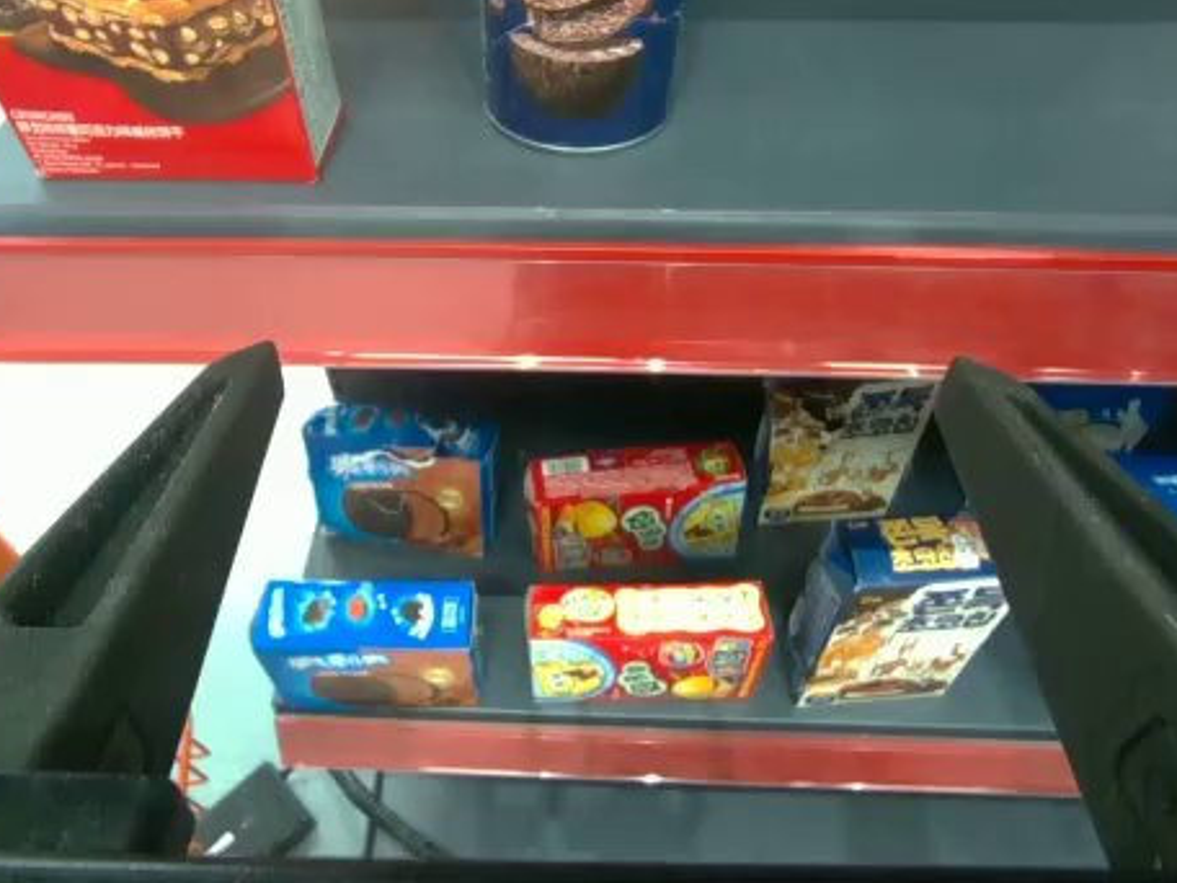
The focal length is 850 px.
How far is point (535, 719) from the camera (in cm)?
58.1
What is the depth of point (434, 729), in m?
0.587
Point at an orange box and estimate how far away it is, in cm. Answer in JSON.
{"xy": [631, 641], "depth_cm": 54.6}
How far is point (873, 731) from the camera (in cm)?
55.9
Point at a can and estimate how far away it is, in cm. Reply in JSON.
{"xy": [579, 6], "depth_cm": 26.3}
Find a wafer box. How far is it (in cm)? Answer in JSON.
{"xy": [148, 52], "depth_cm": 25.5}
